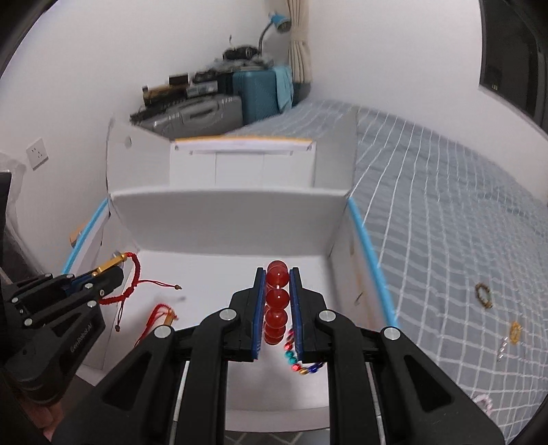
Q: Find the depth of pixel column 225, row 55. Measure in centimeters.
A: 77.4 cm
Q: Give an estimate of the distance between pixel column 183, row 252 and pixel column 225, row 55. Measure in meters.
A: 0.997 m
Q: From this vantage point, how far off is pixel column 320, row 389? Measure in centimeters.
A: 18.2 cm
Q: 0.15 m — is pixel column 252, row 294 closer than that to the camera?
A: yes
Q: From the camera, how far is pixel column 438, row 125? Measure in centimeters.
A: 78.4 cm
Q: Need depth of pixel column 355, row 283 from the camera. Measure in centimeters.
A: 21.3 cm
